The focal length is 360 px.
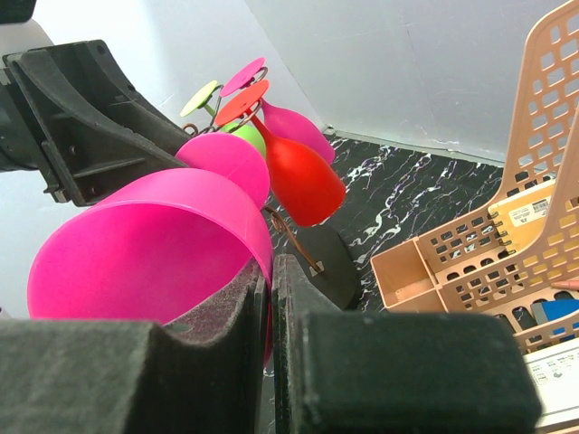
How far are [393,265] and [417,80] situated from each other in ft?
1.130

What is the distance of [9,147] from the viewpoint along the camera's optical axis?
244mm

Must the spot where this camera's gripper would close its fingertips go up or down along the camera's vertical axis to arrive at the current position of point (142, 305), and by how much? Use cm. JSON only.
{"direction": "down", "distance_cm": 2.1}

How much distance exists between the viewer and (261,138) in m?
0.420

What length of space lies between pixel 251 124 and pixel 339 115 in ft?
1.747

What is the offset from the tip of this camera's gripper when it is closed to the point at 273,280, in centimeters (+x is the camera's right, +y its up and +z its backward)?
(0.3, -0.3, 3.4)

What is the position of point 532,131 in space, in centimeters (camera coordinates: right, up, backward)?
(25.7, 9.4, -37.3)

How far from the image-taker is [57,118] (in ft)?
0.731

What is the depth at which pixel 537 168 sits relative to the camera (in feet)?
1.341

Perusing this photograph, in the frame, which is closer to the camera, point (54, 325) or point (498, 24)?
point (54, 325)

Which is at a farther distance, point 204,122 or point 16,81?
point 204,122

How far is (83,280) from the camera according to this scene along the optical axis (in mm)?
138

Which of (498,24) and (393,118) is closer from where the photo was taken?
(498,24)

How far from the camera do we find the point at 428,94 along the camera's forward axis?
2.054 ft

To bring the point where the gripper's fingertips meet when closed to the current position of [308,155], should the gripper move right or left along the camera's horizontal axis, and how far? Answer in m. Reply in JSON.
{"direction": "right", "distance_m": 0.029}

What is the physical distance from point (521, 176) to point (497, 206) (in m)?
0.048

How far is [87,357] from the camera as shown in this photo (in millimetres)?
31

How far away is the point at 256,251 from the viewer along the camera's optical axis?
0.118m

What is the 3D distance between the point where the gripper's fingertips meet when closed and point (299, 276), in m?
0.039

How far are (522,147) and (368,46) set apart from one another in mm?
375

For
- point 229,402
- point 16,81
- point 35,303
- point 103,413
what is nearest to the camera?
point 103,413

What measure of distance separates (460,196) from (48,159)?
0.560 m

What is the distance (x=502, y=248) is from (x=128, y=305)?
48.1cm

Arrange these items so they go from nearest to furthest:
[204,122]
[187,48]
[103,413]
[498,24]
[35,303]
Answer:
[103,413]
[35,303]
[498,24]
[187,48]
[204,122]

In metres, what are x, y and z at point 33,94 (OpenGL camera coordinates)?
(-0.155, 0.076, -0.212)

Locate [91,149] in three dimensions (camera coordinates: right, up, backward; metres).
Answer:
(-0.132, 0.047, -0.235)

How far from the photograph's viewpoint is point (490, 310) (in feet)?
1.421
